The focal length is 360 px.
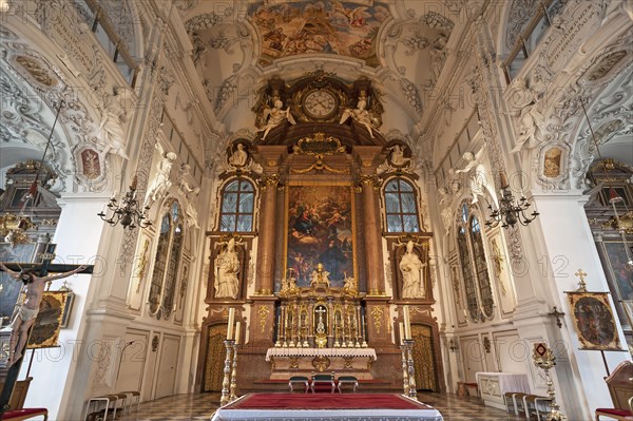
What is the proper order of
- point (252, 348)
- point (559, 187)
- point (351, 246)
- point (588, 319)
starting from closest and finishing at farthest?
point (588, 319) → point (559, 187) → point (252, 348) → point (351, 246)

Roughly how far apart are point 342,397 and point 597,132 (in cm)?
773

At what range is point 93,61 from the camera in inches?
269

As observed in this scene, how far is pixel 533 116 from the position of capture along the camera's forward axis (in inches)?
274

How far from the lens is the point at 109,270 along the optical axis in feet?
23.0

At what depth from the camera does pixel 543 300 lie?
21.2ft

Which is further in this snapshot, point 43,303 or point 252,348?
point 252,348

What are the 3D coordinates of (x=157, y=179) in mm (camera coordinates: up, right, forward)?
(761, -3947, 8969)

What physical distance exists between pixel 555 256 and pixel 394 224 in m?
7.32

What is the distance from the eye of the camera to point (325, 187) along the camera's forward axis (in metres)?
14.1

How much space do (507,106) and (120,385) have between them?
10.2 m

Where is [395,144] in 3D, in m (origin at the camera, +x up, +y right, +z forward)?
(2.76, 3.26, 14.96)

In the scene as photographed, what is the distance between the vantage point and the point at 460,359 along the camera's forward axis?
11.3 metres

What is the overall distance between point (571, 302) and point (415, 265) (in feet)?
21.6

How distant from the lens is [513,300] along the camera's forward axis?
808cm

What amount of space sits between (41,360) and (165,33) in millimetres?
7840

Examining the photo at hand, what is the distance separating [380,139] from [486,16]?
20.6 ft

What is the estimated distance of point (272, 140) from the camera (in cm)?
1446

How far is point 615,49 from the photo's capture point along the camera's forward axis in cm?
568

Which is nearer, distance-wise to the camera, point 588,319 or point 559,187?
point 588,319

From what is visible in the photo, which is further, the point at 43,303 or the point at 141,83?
the point at 141,83

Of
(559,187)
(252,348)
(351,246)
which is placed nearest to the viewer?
(559,187)

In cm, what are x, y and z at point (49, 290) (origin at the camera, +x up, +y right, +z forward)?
(-141, -469, 632)
